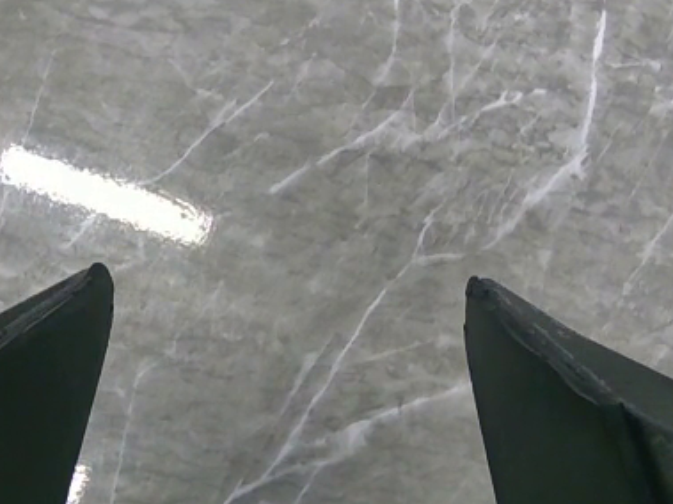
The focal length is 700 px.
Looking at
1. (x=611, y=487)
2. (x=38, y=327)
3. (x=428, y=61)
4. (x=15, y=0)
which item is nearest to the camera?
(x=611, y=487)

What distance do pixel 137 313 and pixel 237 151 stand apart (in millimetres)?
94

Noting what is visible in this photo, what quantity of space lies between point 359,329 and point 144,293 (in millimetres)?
109

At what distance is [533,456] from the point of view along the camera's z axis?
0.352ft

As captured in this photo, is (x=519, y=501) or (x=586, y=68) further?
(x=586, y=68)

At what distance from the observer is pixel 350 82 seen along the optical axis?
36.6 centimetres

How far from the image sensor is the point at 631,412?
8.0cm

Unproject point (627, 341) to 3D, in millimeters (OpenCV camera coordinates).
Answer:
(164, 50, 399)

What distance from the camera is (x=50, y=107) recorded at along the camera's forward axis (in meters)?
0.329

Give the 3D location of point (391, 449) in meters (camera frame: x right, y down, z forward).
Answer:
(0.028, 0.101, 0.363)

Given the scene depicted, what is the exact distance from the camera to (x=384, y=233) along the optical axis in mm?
367

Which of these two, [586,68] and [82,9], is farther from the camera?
[586,68]

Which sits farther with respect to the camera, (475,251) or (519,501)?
(475,251)

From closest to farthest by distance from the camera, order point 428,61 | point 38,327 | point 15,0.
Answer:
1. point 38,327
2. point 15,0
3. point 428,61

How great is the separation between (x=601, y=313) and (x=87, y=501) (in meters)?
0.285

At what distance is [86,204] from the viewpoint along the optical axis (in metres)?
0.332

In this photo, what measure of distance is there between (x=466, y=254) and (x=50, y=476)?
0.941 feet

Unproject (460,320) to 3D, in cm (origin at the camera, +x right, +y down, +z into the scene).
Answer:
(6.6, 3.6, 37.5)

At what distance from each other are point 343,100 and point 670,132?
0.657ft

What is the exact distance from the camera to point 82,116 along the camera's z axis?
1.092ft

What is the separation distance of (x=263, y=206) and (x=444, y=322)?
0.113m

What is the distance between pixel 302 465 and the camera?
1.154ft

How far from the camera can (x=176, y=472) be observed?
337mm
